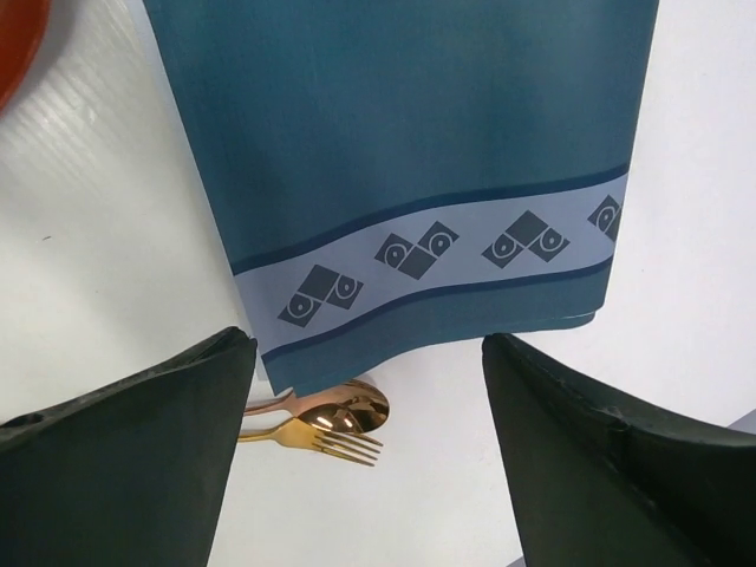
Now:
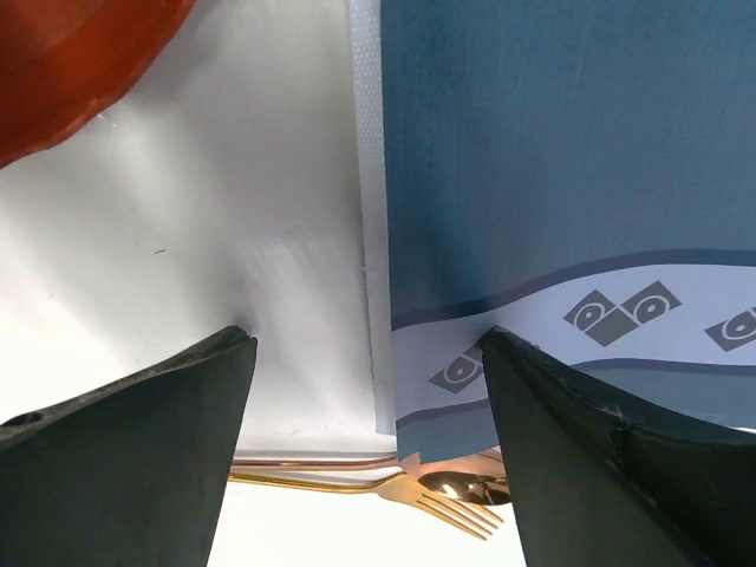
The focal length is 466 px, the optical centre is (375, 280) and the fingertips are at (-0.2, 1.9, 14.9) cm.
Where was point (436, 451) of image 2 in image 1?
[306, 385]
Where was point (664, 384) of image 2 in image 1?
[471, 303]
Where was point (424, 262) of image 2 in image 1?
[245, 217]
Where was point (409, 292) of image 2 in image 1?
[240, 243]
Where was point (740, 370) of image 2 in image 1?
[515, 282]
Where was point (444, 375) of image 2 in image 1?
[289, 311]
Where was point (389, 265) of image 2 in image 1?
[216, 223]
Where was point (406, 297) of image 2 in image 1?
[239, 247]
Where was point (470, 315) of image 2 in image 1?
[293, 258]
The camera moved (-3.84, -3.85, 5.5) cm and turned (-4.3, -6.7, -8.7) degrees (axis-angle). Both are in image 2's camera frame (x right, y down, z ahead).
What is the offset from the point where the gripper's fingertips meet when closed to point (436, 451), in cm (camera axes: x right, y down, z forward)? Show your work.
In image 1: (306, 385)
Lens distortion: small
Without the rotation = (306, 385) rotated by (4.3, 6.7, 8.7) degrees = (349, 341)
Parallax in y = 341 - 451 = -110 px
Pixels from centre = 341 - 280 = 61 px
Depth = (focal length * move down - pixels from centre * move ahead) / parallax = (466 * (-3.85) - 61 * 5.5) / (-110) = (-1794.1 - 335.5) / (-110) = -2129.6 / (-110) = 19.4 cm
Right of the camera = (x - centre x) * depth / focal length = (436 - 375) * 19.4 / 466 = 2.5 cm
Down from the camera = (y - centre y) * depth / focal length = (451 - 280) * 19.4 / 466 = 7.1 cm
From the fingertips = (right, down, depth) - fingertips = (2.5, 7.1, 19.4) - (-0.2, 1.9, 14.9) = (2.7, 5.2, 4.5) cm
If I closed now, would that point be between the fingertips? no
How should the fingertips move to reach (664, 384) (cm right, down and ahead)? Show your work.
In image 1: (471, 303)
Lens distortion: small
Without the rotation = (471, 303) rotated by (4.3, 6.7, 8.7) degrees = (527, 287)
Parallax in x = 527 - 664 = -137 px
Pixels from centre = 527 - 375 = 152 px
Depth = (focal length * move right - pixels from centre * move ahead) / parallax = (466 * (-3.84) - 152 * 5.5) / (-137) = (-1789.44 - 836) / (-137) = -2625.44 / (-137) = 19.2 cm
Right of the camera: about 12.1 cm
Down from the camera: about 4.4 cm
From the fingertips = (right, down, depth) - fingertips = (12.1, 4.4, 19.2) - (-0.2, 1.9, 14.9) = (12.3, 2.5, 4.3) cm
If I closed now, would that point be between the fingertips? no
